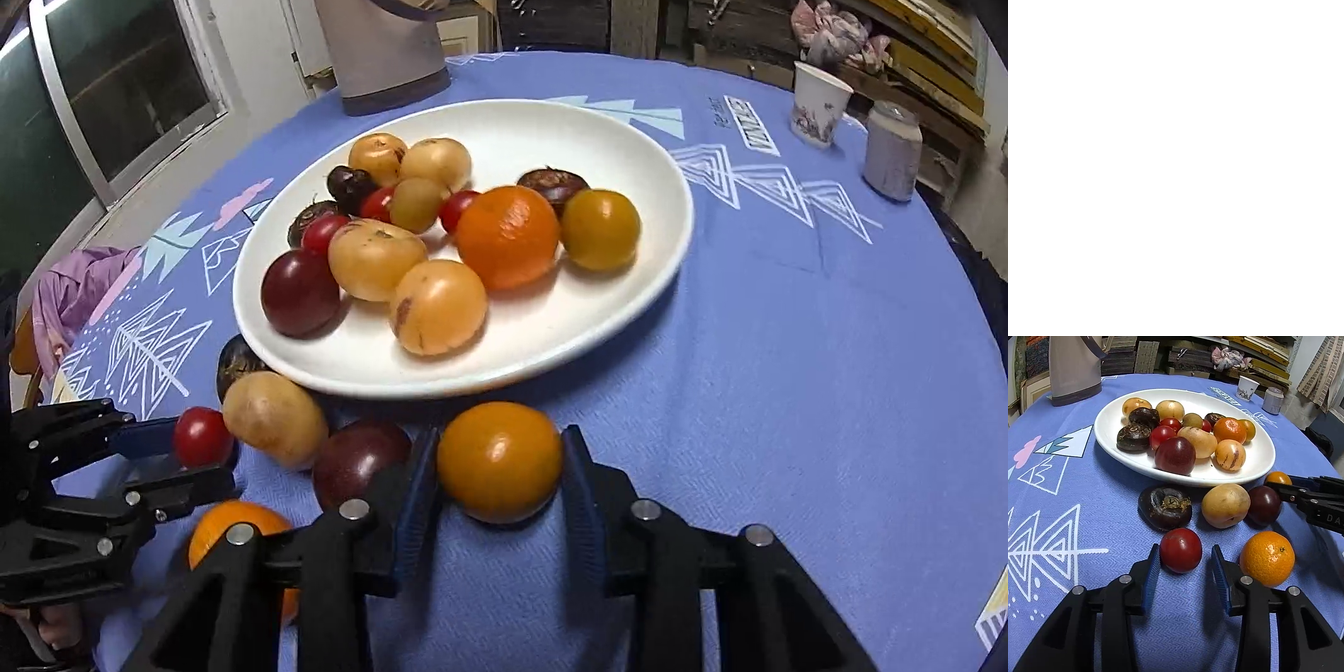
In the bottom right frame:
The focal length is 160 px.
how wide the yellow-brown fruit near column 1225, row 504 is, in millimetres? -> 41 millimetres
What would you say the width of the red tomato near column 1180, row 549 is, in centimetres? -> 3.1 centimetres
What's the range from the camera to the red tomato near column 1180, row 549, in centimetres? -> 10.6 centimetres
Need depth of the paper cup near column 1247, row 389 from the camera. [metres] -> 0.411 metres
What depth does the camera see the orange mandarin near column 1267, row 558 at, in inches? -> 4.0 inches
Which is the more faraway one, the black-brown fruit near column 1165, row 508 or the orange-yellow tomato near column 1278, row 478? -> The orange-yellow tomato
